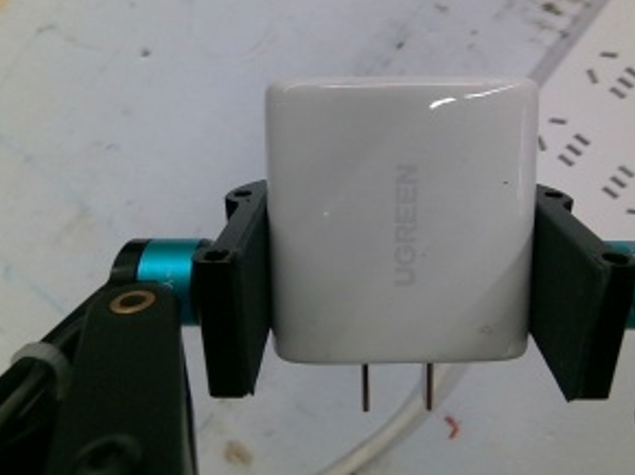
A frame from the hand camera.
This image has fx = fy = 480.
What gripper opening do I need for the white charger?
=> Around 2.0 inches.
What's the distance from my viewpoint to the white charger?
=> Around 3.5 inches.
